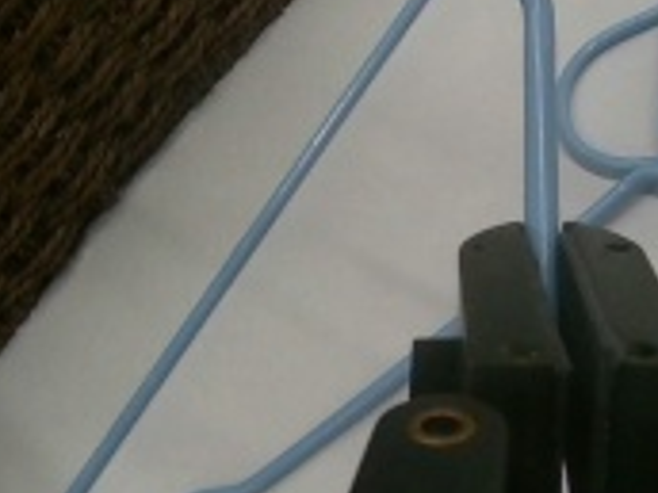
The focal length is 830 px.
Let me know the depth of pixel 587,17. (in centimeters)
22.8 centimeters
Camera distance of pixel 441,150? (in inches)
9.2 inches
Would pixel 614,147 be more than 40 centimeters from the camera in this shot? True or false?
False
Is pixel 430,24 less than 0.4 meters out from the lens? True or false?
True
